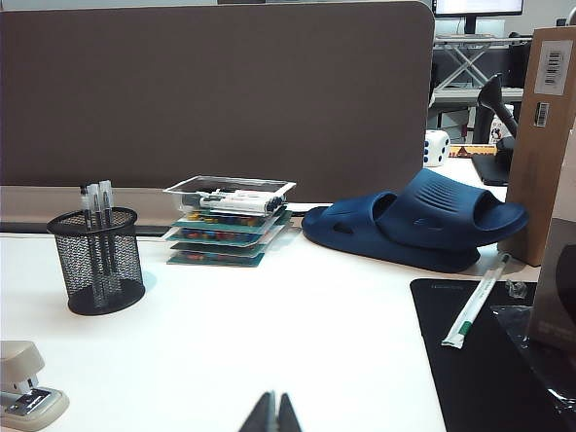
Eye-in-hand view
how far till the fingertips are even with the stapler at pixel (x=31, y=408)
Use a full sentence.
The gripper's remaining advance to be level with the stapler at pixel (x=31, y=408) is 15.5 centimetres.
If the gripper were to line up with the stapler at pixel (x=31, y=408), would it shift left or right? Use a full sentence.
To center on the stapler at pixel (x=31, y=408), the arm must translate left.
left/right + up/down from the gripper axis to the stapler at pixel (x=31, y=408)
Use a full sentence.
To center the stapler at pixel (x=31, y=408) on the tool axis, the gripper moves 21.6 centimetres to the left and 21.5 centimetres down.
